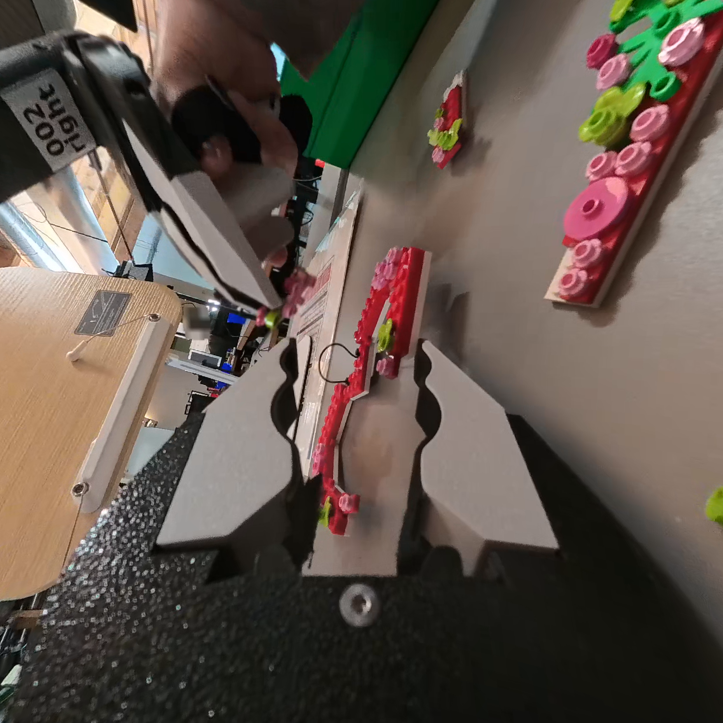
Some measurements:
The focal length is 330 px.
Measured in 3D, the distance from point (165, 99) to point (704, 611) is 0.25 meters.
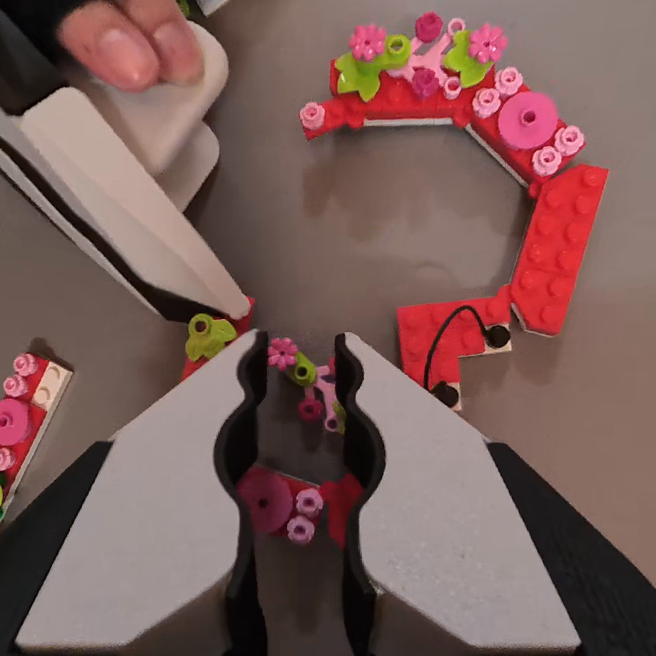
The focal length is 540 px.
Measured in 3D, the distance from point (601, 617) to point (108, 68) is 0.14 meters.
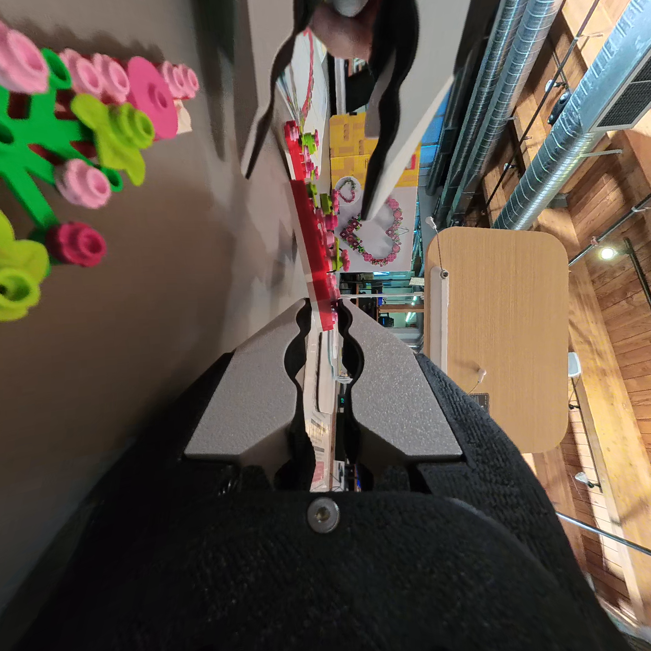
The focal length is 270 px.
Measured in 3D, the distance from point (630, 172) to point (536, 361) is 3.35 meters.
